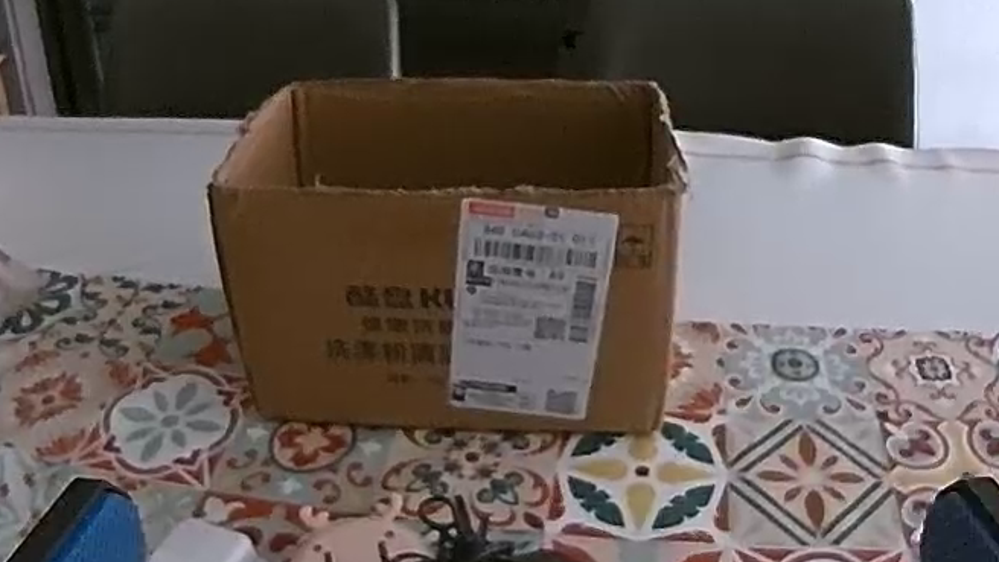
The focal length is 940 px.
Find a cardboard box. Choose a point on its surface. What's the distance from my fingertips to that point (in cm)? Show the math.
Where the fingertips would meet: at (539, 476), depth: about 12.9 cm
Cardboard box: at (395, 230), depth: about 45.1 cm
Forward = object depth - fingertip depth = 45.1 - 12.9 = 32.2 cm
Right of the fingertips: about -6.7 cm
Down from the fingertips: about -3.0 cm
Total distance = sqrt(forward^2 + right^2 + down^2) = sqrt(32.2^2 + (-6.7)^2 + (-3.0)^2) = 33.0 cm
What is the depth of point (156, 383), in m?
0.552
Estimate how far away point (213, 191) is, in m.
0.454
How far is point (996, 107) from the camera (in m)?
1.655
